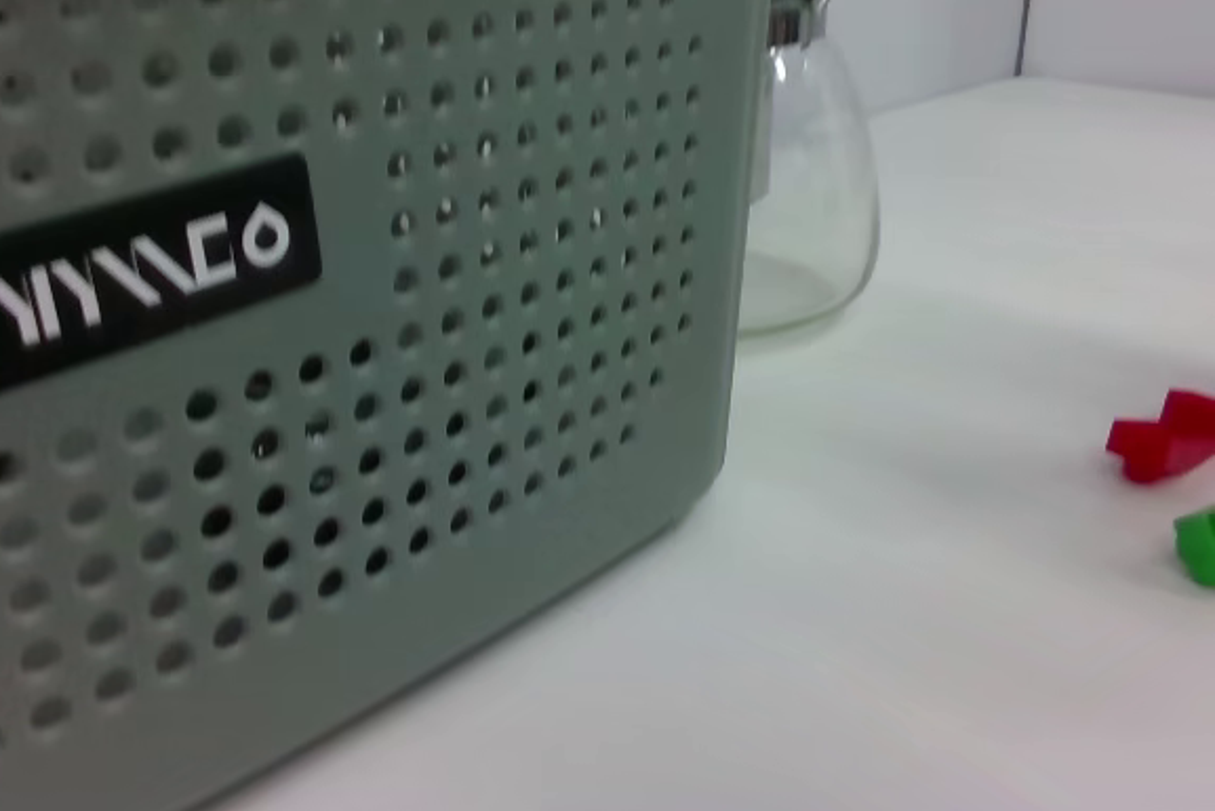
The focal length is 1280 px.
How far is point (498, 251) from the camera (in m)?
0.240
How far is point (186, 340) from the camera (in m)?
0.197
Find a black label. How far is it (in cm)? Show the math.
Pixel: (57, 295)
Opposite edges: (115, 205), (151, 337)
Size in the image = √((151 − 115)² + (337 − 205)²) = 137 px
True size ≈ 2.1 cm
Depth = focal length × true size / size in the image = 1280 × 2.1 / 137 = 19.6 cm
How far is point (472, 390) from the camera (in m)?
0.244
